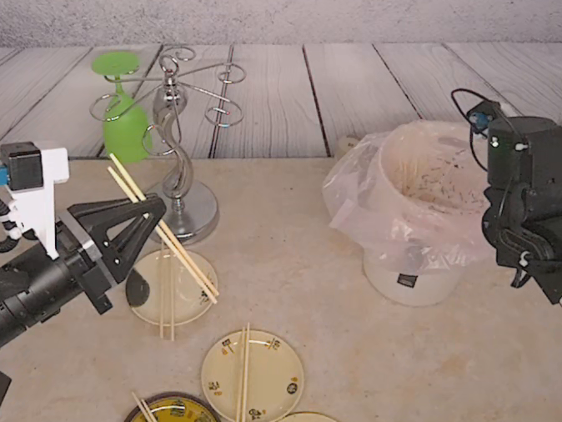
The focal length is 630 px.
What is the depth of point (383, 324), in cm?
101.5
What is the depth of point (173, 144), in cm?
101.9
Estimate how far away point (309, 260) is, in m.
1.09
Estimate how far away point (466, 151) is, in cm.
95.3
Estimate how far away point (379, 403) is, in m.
0.92
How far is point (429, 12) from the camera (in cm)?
103.5
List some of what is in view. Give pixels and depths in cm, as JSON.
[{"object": "green plastic spoon", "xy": [127, 120], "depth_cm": 103.6}, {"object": "silver metal hook stand", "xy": [175, 70], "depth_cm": 91.0}]
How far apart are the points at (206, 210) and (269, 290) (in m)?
0.20
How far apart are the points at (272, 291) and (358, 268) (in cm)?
15.2
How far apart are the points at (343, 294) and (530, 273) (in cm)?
50.8
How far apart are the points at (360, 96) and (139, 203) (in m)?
0.72
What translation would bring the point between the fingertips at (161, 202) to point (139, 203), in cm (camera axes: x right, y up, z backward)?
-1.7, -0.2, 1.7
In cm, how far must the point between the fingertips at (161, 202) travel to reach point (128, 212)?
3.5
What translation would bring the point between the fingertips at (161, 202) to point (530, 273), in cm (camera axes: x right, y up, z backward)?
32.2, -6.2, 2.0
